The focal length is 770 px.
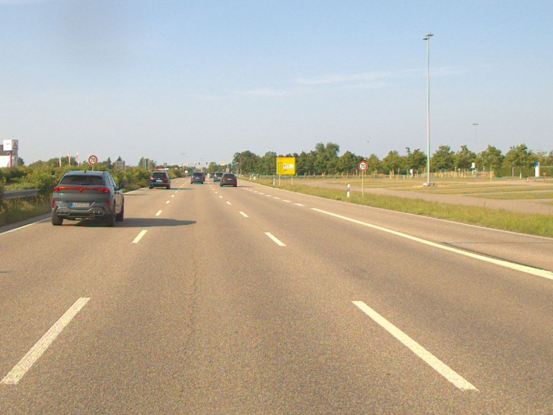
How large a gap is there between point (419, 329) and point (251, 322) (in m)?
1.72

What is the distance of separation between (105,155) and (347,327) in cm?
4295

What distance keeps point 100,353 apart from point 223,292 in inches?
146

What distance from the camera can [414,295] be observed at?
10.2 metres

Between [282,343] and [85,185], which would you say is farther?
[85,185]

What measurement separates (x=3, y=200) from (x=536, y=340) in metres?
21.4

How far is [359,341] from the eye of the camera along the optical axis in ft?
24.4

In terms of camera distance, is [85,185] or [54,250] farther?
[85,185]

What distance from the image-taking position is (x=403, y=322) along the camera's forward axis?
8397 mm

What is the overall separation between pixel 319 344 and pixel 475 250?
35.7ft

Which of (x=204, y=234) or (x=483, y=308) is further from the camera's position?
(x=204, y=234)

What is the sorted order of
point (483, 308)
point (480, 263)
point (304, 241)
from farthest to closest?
point (304, 241) → point (480, 263) → point (483, 308)

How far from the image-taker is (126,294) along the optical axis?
9.98m

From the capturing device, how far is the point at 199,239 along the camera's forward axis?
18846 mm

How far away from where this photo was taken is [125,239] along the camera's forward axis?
18.2m

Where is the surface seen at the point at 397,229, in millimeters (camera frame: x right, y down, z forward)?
(3533, 622, 23045)

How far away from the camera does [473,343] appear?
7.38 metres

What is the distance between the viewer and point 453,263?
1429cm

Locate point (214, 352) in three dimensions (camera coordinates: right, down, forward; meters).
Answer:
(-0.55, 1.21, 6.80)

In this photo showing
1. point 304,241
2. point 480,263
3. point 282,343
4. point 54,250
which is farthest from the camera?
point 304,241

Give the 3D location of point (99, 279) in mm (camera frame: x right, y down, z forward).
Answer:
(-2608, 1018, 11289)

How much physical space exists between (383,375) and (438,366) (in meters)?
0.61

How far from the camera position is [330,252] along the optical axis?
52.8 ft
